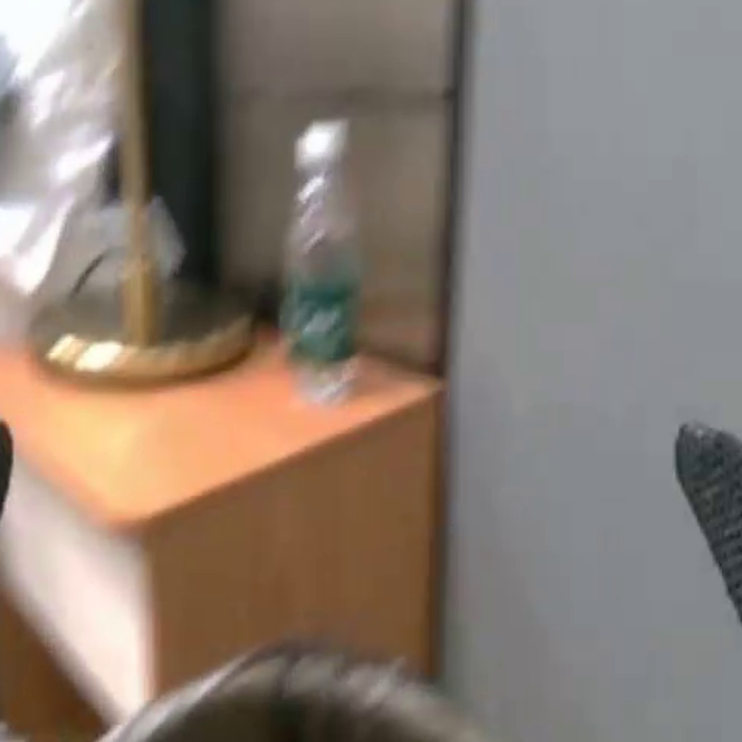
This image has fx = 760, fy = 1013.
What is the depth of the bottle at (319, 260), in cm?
67.7
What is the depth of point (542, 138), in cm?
58.2
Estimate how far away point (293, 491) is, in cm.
61.1
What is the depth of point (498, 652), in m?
0.71
